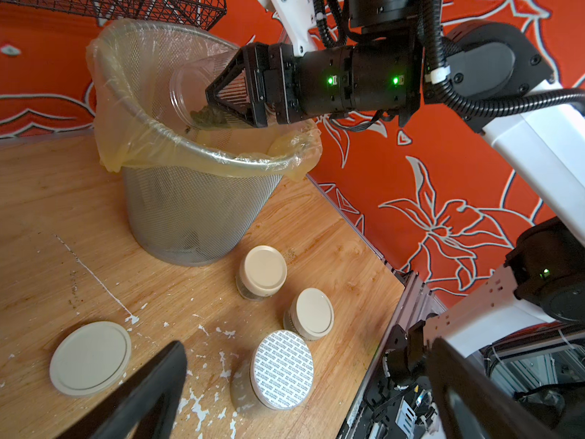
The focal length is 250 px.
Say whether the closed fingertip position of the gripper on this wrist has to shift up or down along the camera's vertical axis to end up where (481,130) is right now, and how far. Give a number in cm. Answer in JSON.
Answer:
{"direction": "up", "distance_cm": 12.1}

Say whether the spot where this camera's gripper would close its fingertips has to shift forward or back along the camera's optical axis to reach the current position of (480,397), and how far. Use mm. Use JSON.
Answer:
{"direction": "back", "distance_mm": 31}

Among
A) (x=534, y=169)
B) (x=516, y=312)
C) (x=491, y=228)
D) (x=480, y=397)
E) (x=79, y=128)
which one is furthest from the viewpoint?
(x=491, y=228)

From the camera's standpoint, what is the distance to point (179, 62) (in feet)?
1.240

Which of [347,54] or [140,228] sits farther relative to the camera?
[140,228]

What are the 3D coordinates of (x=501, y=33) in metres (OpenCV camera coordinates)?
(0.159, -0.132, 0.175)

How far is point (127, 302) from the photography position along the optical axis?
39.4cm

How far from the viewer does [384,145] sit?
67.8cm

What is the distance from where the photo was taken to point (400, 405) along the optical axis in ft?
1.627

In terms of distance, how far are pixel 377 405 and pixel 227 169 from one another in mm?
491

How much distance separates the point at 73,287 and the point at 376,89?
469mm

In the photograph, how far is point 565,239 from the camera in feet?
0.858

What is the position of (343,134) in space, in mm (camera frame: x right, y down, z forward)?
(159, -247, 743)

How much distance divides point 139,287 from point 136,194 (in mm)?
153

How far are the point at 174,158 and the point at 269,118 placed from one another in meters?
0.105

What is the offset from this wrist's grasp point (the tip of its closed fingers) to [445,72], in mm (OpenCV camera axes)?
(120, -160, 95)

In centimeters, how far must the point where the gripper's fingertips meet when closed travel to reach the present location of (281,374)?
26.0

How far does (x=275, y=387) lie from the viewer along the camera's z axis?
1.007 ft

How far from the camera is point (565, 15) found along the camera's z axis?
39.6 cm

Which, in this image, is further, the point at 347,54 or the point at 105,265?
the point at 105,265

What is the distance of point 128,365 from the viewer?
0.356m

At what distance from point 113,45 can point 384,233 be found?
742mm

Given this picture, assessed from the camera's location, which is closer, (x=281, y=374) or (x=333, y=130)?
(x=281, y=374)

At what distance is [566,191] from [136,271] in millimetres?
555

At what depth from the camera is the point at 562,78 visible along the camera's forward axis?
42.5 centimetres

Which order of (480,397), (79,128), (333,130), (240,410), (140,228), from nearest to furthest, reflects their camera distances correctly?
(480,397)
(240,410)
(140,228)
(79,128)
(333,130)

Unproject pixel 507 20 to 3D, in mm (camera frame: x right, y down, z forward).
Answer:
(415, -359, 441)
